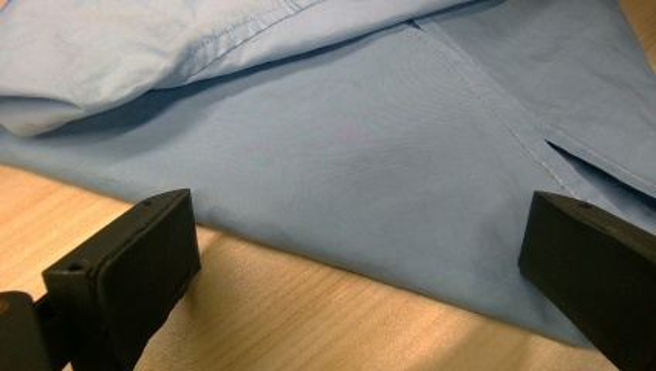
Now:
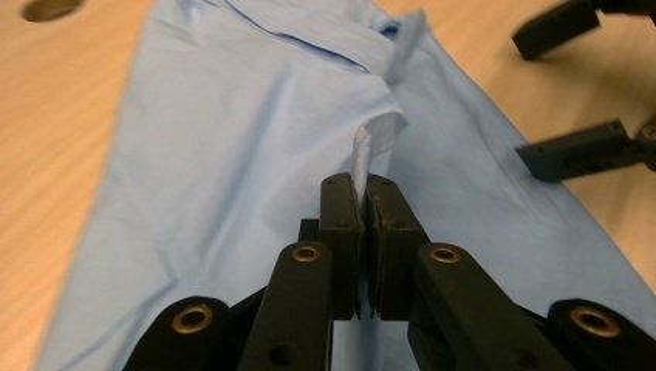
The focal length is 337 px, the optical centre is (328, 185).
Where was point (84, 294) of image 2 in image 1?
out of view
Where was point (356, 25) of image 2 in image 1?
out of view
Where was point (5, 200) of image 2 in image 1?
out of view
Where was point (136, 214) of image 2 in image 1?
out of view
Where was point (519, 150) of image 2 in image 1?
moved
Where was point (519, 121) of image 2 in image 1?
out of view
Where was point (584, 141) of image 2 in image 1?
moved
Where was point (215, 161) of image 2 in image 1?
out of view
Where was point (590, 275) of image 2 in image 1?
out of view
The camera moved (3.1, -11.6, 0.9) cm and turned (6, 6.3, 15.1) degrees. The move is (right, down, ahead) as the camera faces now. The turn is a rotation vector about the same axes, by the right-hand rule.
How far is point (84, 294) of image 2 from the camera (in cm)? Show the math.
Same point in image 1: out of view, so can't triangulate
Estimated depth ≈ 14.6 cm
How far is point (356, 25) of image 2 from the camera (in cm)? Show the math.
Same point in image 1: out of view, so can't triangulate
Estimated depth ≈ 24.2 cm
